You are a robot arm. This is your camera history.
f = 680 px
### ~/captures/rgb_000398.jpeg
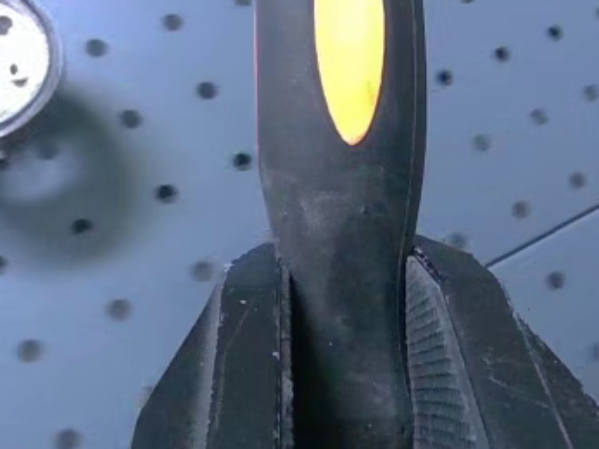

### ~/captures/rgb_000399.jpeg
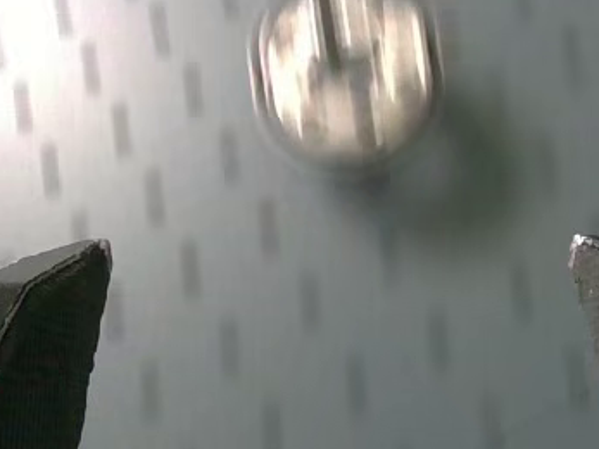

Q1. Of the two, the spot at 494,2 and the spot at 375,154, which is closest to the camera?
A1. the spot at 375,154

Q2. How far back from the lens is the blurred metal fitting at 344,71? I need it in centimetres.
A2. 18.6 centimetres

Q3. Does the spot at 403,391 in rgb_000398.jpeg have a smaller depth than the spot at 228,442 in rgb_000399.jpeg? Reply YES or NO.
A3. YES

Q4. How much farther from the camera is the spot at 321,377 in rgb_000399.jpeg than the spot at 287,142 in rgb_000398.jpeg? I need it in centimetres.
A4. 10.0 centimetres

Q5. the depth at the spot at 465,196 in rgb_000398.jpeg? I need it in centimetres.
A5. 21.6 centimetres

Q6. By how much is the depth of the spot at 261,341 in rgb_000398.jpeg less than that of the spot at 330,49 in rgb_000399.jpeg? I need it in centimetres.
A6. 11.5 centimetres

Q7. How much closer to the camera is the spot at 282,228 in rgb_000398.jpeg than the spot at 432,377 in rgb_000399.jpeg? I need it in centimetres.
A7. 9.5 centimetres

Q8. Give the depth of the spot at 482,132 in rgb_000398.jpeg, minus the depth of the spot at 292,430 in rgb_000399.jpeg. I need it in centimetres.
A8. 3.8 centimetres

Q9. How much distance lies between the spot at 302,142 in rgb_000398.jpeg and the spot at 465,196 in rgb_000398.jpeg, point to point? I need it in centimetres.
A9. 13.9 centimetres

